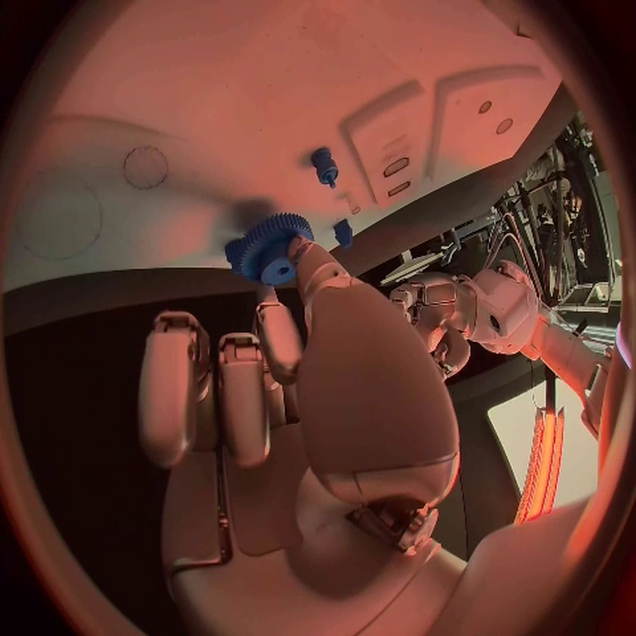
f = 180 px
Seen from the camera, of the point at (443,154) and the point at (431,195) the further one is the point at (431,195).
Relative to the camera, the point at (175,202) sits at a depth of 7.9 cm.
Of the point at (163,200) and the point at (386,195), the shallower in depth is the point at (163,200).
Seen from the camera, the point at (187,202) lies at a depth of 8.5 cm.
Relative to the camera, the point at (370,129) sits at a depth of 8.0 cm.
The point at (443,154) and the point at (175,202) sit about 21.4 cm from each other.
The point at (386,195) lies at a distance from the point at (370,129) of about 9.0 cm.
